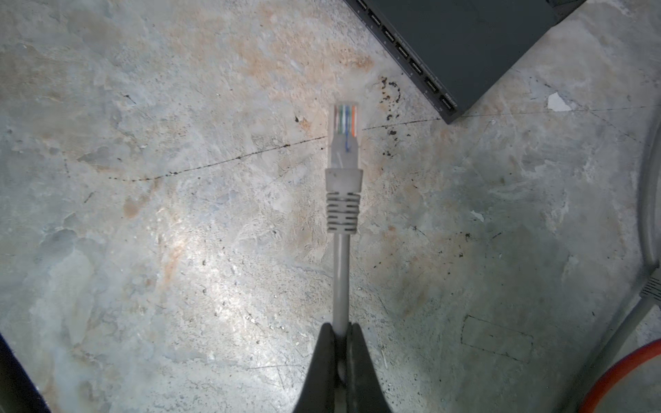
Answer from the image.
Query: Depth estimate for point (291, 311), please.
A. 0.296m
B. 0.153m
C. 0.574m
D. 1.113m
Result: B. 0.153m
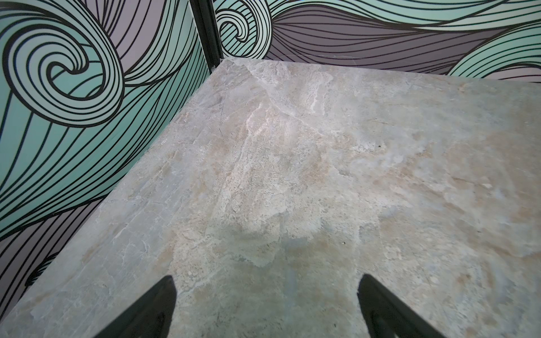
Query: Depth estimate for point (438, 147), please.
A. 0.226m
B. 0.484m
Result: A. 0.226m
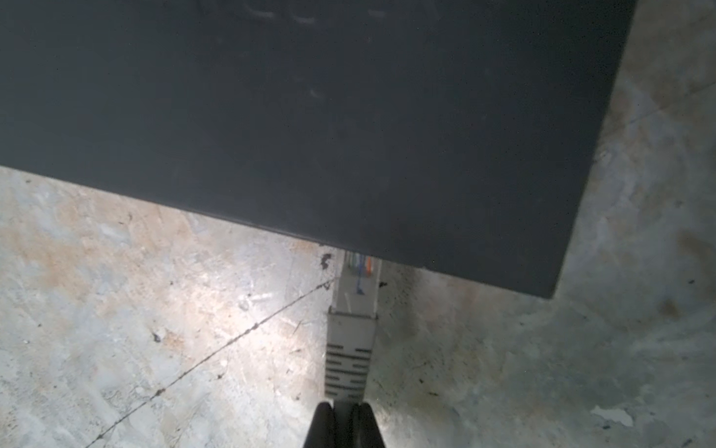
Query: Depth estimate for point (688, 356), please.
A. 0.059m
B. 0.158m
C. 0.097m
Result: C. 0.097m
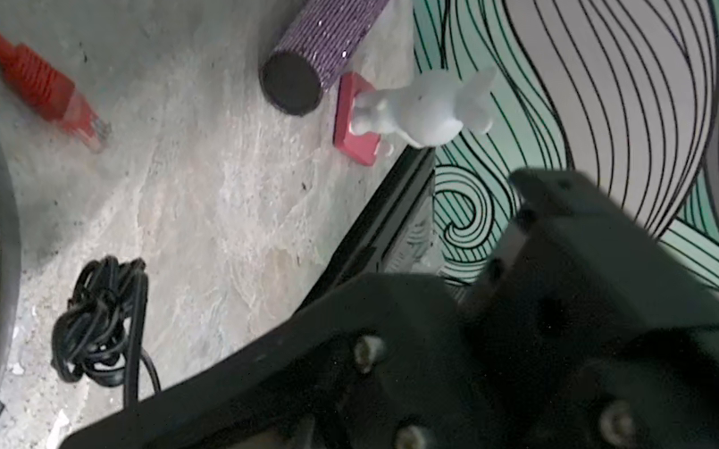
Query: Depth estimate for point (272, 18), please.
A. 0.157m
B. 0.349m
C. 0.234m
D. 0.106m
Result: B. 0.349m
